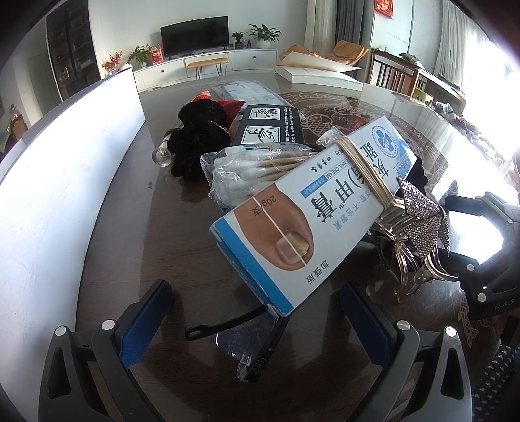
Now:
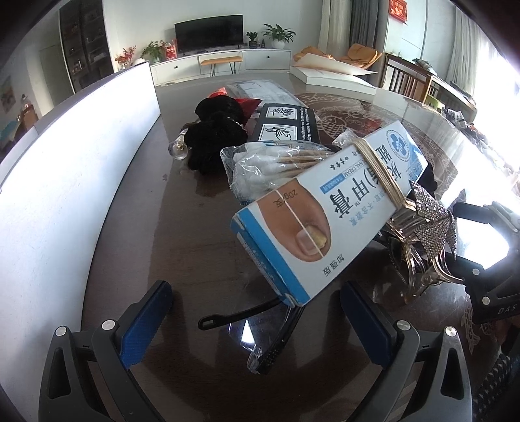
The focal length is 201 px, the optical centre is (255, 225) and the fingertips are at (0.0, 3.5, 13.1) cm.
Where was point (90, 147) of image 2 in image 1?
[74, 160]
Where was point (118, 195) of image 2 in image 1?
[104, 206]
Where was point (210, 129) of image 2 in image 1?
[191, 134]
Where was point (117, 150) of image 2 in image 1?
[102, 160]
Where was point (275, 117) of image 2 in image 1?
[258, 118]
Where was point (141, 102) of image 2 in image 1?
[125, 109]
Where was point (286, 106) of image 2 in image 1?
[270, 107]
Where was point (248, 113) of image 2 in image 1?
[231, 115]
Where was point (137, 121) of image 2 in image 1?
[122, 129]
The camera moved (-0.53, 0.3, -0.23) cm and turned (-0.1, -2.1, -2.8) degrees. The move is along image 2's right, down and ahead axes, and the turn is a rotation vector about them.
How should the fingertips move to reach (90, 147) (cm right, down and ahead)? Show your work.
Same point in image 1: (74, 160)
Lens distortion: too large to triangulate
Depth ≈ 11.6 cm
Right of the camera ≈ -13.8 cm
Down from the camera ≈ -6.5 cm
From the fingertips = (right, down, depth) - fingertips = (-13.8, -6.5, 11.6) - (0.0, 3.5, 13.1) = (-13.8, -10.0, -1.5) cm
Would the fingertips close on that exact spot? no
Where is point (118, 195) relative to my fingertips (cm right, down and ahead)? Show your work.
Same point in image 1: (104, 206)
Lens distortion: too large to triangulate
Depth ≈ 16.3 cm
Right of the camera ≈ -13.5 cm
Down from the camera ≈ -3.0 cm
From the fingertips = (right, down, depth) - fingertips = (-13.5, -3.0, 16.3) - (0.0, 3.5, 13.1) = (-13.5, -6.5, 3.2) cm
Would the fingertips close on that exact spot? no
